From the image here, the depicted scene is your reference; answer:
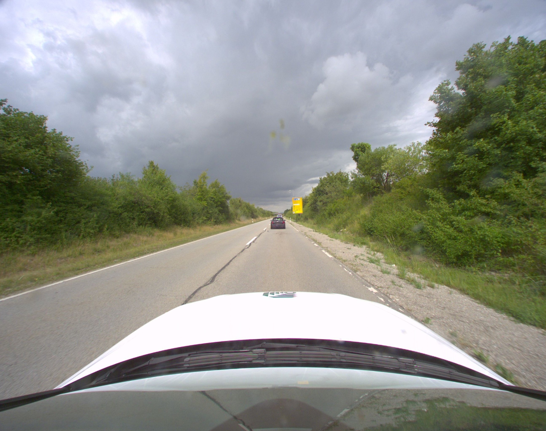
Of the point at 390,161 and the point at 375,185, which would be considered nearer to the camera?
the point at 390,161

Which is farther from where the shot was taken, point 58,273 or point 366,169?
point 366,169

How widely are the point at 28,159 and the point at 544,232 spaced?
1767 cm

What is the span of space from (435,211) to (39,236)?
15354mm

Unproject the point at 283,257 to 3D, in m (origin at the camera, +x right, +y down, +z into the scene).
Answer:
(0.24, 1.55, 7.49)

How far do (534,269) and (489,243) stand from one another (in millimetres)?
920

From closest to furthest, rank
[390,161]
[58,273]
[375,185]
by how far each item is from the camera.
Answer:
[58,273] < [390,161] < [375,185]

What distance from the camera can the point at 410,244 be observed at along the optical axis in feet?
28.4

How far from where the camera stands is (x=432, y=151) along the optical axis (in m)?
8.17

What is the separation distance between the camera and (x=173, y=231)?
18075 millimetres

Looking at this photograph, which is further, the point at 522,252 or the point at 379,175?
the point at 379,175

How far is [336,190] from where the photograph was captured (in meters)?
27.5

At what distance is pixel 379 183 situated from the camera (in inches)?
788

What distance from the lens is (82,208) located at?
1041 centimetres

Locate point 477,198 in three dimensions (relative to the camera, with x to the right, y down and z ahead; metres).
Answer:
(6.32, -0.48, 6.44)

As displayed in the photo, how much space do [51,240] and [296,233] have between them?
14.5 metres

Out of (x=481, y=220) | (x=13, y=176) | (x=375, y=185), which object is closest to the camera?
(x=481, y=220)

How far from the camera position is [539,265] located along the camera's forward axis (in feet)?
15.4

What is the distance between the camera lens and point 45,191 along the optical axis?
907 centimetres

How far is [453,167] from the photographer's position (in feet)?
24.5

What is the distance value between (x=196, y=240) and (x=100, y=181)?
9685 millimetres

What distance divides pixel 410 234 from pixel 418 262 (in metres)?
2.12

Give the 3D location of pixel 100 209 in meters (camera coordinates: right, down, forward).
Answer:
(-10.16, -0.28, 11.79)
